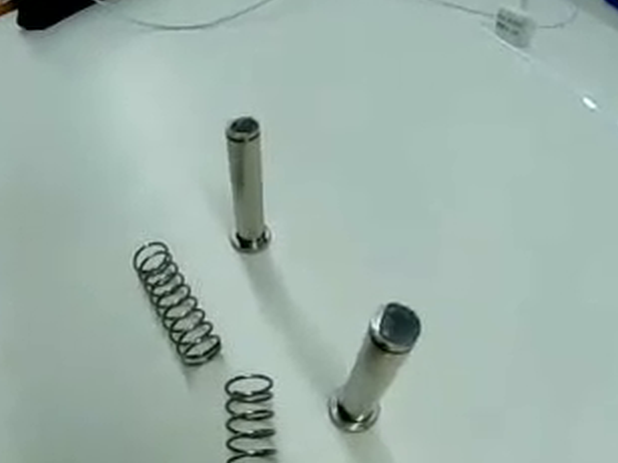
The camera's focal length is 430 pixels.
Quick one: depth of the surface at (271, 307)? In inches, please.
It's about 6.2 inches away.
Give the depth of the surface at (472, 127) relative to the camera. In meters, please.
Estimated at 0.259 meters.
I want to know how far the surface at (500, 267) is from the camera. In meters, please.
Around 0.179 meters.
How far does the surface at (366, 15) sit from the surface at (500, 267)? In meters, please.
Straight line: 0.327 meters.
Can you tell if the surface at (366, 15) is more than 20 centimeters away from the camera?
yes
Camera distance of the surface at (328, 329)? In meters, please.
It's roughly 0.153 meters from the lens.
